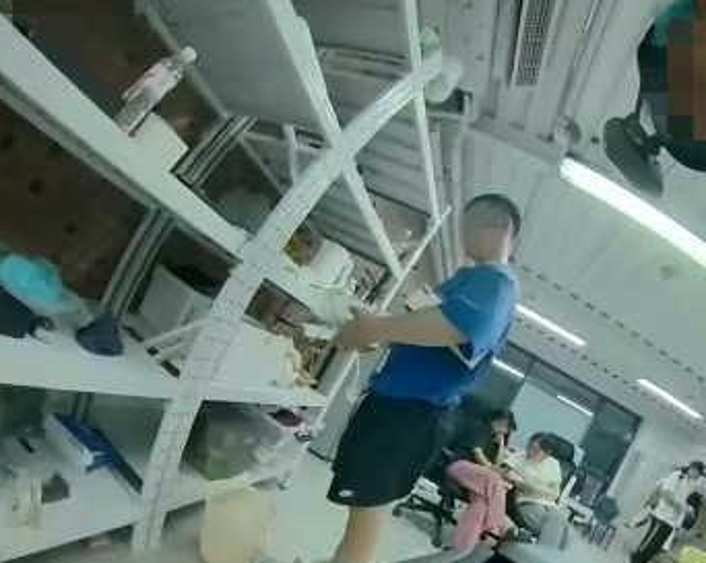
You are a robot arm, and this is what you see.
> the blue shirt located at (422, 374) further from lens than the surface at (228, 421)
No
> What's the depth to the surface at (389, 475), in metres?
0.765
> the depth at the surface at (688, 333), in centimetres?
191.8
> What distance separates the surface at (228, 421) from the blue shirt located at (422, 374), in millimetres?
821
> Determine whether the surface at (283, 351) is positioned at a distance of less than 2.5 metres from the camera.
Yes
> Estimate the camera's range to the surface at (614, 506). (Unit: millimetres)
2489
